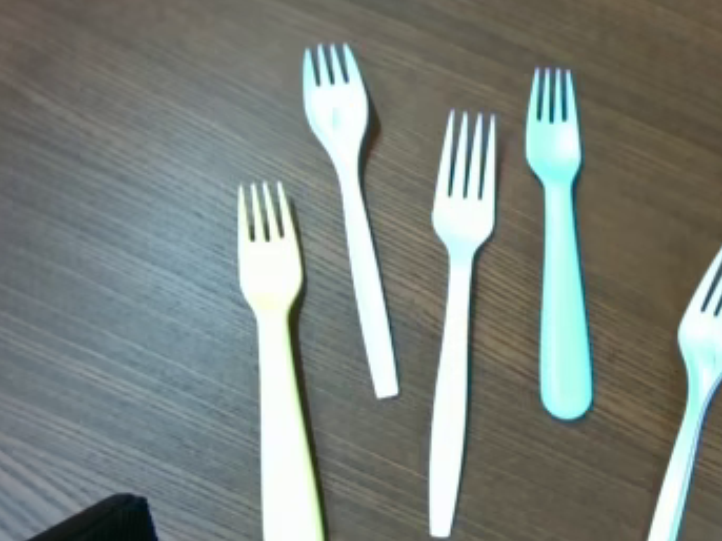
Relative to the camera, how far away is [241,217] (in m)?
0.307

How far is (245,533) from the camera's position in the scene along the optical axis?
275 millimetres

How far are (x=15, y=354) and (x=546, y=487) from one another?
0.725 ft

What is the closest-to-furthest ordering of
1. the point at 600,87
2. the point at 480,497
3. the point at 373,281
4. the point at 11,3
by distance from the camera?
the point at 480,497
the point at 373,281
the point at 600,87
the point at 11,3

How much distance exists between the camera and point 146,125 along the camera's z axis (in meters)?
0.327

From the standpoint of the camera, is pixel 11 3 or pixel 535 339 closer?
pixel 535 339

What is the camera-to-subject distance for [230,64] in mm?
334

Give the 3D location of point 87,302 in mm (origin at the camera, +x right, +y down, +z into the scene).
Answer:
(-110, 13, 306)

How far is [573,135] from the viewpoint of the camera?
12.06 inches

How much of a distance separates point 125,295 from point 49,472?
74mm

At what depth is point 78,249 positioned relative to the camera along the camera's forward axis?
0.312 meters

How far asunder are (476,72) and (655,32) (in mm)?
96

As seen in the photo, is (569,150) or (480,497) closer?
(480,497)

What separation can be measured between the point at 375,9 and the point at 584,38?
0.339 feet

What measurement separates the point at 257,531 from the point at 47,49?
0.235m

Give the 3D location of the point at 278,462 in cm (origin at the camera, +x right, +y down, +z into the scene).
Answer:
(-3.1, 7.5, 27.5)

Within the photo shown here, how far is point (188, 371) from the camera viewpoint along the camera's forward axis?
29.4 centimetres

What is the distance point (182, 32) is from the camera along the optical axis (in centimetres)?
34.0

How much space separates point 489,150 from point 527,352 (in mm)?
94

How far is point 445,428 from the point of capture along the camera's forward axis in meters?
0.277

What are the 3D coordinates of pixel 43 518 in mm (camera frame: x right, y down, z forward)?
(-119, 95, 283)

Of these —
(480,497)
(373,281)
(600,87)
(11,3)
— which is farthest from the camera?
(11,3)

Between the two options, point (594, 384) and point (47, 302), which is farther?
point (47, 302)
